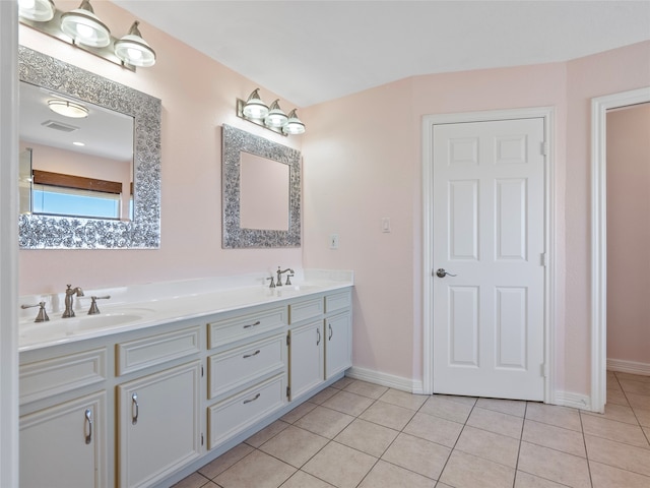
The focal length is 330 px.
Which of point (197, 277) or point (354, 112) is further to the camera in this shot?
point (354, 112)

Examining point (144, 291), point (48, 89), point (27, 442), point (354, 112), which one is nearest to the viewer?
point (27, 442)

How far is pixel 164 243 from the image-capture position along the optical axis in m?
2.01

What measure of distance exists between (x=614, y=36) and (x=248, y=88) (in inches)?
95.1

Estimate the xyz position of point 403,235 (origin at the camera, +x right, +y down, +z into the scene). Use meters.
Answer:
(0.62, -0.07, 2.62)

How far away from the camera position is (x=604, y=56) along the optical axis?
2.20m

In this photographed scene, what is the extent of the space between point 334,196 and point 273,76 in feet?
3.48

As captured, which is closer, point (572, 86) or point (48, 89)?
point (48, 89)

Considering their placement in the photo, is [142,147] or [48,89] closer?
[48,89]

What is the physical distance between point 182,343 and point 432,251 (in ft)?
5.99

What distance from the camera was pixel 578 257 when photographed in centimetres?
229

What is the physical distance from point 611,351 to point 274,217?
127 inches

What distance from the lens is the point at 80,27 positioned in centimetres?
156

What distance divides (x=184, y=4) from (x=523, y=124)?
2.28 metres

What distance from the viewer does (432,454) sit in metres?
1.81

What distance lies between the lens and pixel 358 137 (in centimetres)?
284

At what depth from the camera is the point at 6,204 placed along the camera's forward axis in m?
0.48

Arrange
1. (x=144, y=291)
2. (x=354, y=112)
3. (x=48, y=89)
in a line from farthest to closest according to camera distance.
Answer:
1. (x=354, y=112)
2. (x=144, y=291)
3. (x=48, y=89)

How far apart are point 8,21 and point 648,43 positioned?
10.1 ft

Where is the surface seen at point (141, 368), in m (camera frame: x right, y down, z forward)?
(-0.77, 0.52, 1.41)

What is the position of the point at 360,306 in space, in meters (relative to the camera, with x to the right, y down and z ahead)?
(0.30, 0.53, 2.83)

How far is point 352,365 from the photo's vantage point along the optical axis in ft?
9.39

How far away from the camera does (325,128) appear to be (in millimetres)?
3012
